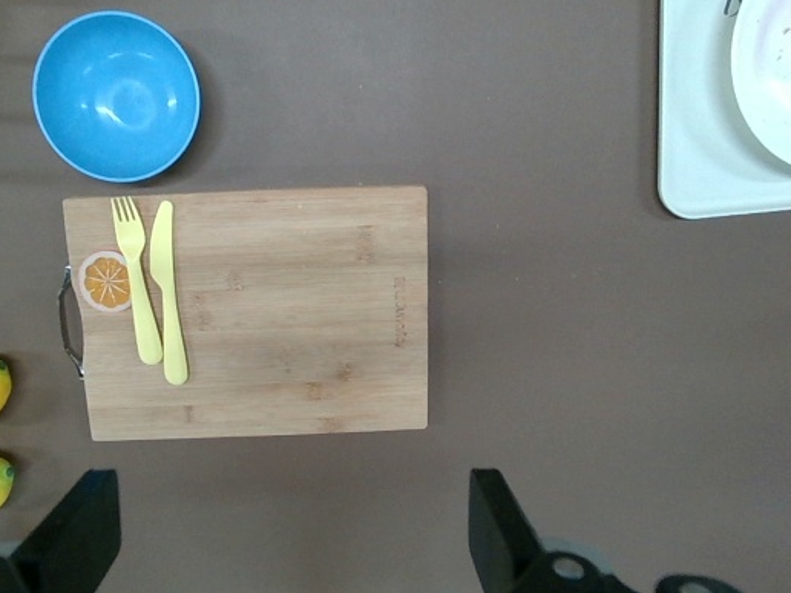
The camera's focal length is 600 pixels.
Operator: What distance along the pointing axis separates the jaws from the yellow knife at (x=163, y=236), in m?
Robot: 0.379 m
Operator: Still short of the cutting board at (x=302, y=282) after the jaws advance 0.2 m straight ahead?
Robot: Yep
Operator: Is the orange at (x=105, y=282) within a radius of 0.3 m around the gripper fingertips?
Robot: Nope
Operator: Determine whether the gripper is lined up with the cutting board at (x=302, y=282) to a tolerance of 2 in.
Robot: Yep
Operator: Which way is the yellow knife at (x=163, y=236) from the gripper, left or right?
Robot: Left
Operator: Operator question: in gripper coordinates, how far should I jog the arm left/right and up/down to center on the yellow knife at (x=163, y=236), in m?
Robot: 0.144 m to the left / 0.048 m up
